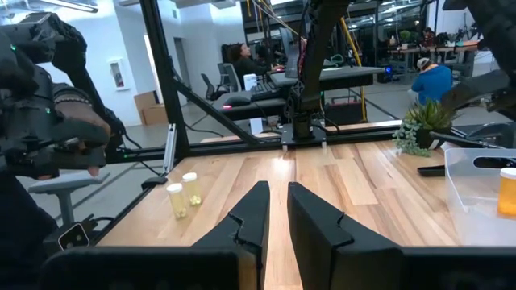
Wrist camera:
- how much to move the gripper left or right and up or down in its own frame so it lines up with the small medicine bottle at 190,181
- left: 138 millimeters, down: 184 millimeters
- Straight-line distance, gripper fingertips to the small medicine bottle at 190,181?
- 420 millimeters
